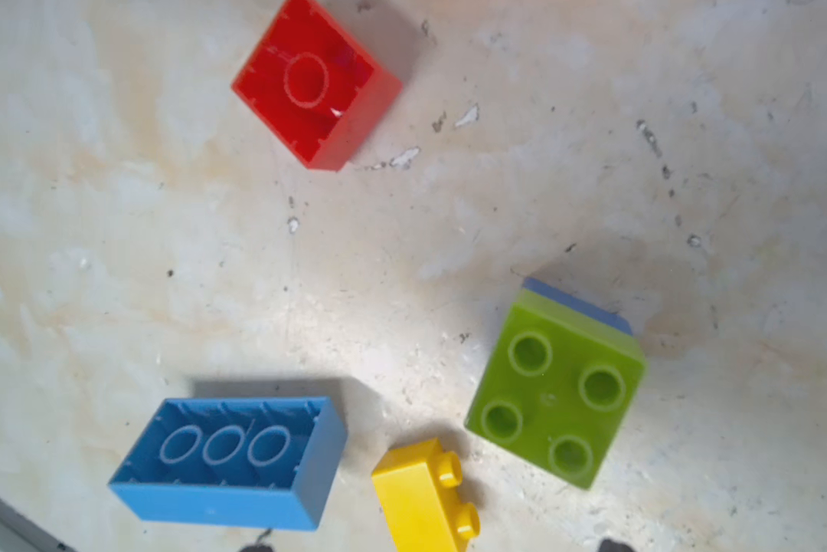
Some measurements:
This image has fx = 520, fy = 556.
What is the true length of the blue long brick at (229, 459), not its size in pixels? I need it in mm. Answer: About 68 millimeters
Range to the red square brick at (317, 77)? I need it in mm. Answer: About 140 millimeters
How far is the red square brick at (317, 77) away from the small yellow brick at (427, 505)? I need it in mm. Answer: About 117 millimeters
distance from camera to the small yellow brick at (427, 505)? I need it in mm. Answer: About 151 millimeters
